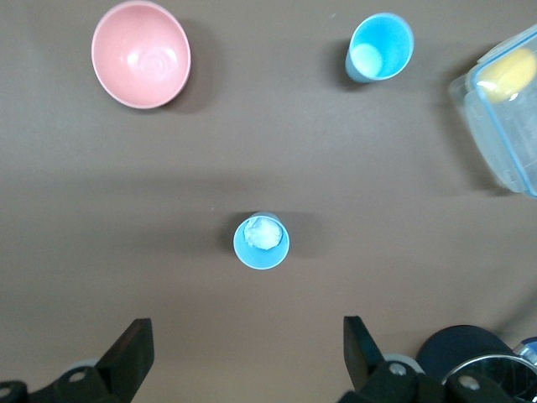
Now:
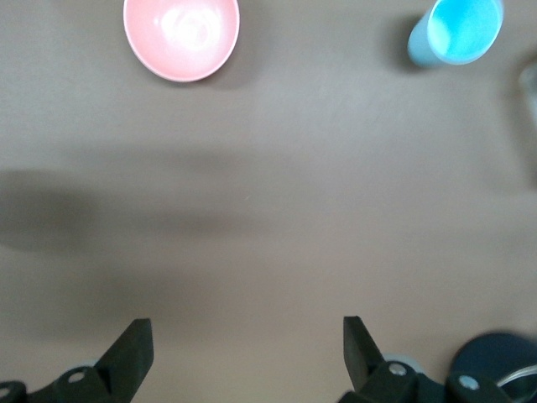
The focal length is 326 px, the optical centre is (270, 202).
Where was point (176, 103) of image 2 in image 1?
[144, 127]
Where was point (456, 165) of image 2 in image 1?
[400, 171]
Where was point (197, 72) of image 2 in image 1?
[159, 99]
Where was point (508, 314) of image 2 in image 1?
[465, 309]
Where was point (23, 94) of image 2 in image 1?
[11, 126]
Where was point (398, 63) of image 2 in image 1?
[338, 83]
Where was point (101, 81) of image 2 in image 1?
[78, 112]
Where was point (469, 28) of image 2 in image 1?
[393, 50]
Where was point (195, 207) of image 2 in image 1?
[166, 220]
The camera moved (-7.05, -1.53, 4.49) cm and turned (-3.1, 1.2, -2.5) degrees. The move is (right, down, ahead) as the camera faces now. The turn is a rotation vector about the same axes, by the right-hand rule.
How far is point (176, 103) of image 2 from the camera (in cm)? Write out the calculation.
In image 1: (144, 127)
Lens distortion: small
Without the rotation = (144, 127) rotated by (3.1, -1.2, 2.5) degrees = (138, 102)
Parallax in x = 138 − 176 = -38 px
Pixels from centre = 138 − 270 = -132 px
Depth = (focal length × move right − pixels from centre × move ahead) / parallax = (326 × (-7.05) − (-132) × 4.49) / (-38) = (-2298.3 − (-592.68)) / (-38) = -1705.62 / (-38) = 44.9 cm
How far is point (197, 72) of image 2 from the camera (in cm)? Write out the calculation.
In image 1: (159, 99)
Lens distortion: small
Without the rotation = (159, 99) rotated by (3.1, -1.2, 2.5) degrees = (154, 73)
Parallax in x = 154 − 197 = -43 px
Pixels from centre = 154 − 270 = -116 px
Depth = (focal length × move right − pixels from centre × move ahead) / parallax = (326 × (-7.05) − (-116) × 4.49) / (-43) = (-2298.3 − (-520.84)) / (-43) = -1777.46 / (-43) = 41.3 cm
